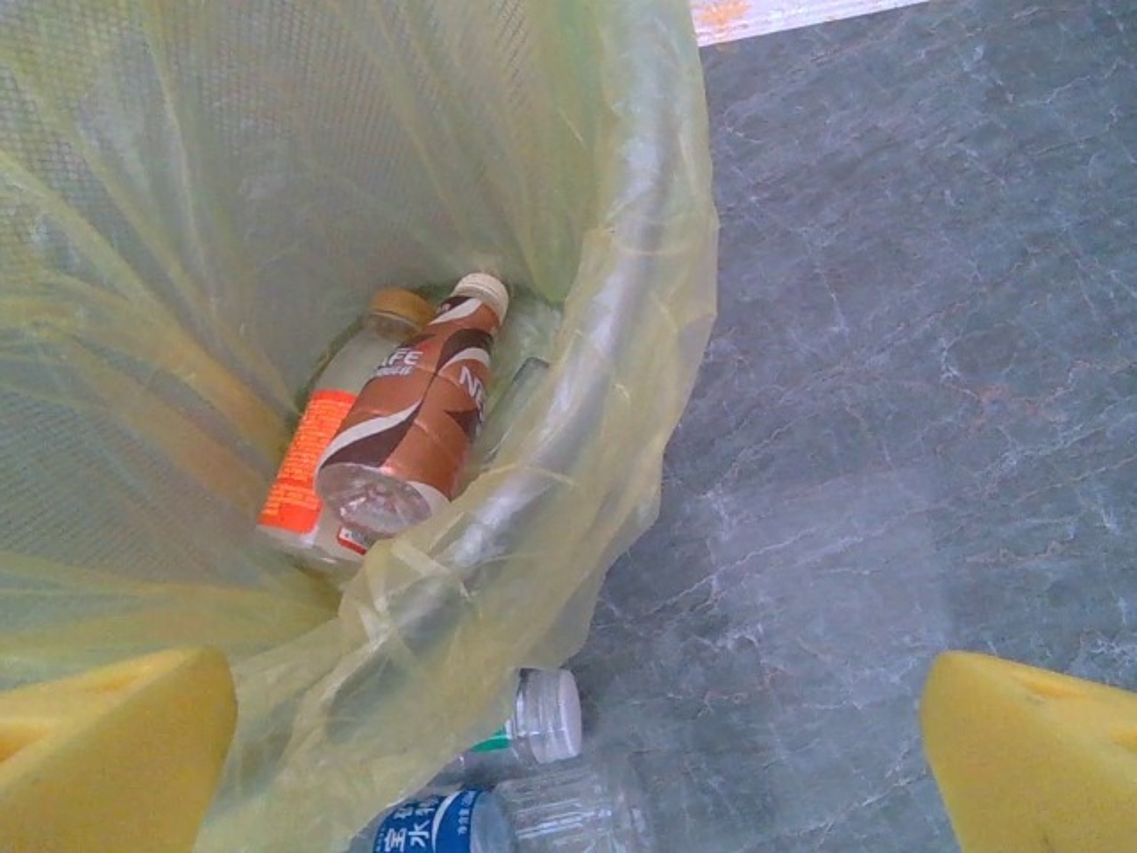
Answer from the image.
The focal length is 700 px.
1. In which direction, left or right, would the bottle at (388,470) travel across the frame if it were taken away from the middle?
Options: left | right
left
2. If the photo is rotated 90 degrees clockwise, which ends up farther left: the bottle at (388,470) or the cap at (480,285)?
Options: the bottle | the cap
the bottle
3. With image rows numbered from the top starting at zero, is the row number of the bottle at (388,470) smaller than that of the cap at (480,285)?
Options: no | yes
no
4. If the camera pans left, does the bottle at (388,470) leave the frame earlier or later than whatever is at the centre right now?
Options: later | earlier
later
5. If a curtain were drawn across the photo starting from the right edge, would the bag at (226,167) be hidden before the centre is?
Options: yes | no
no
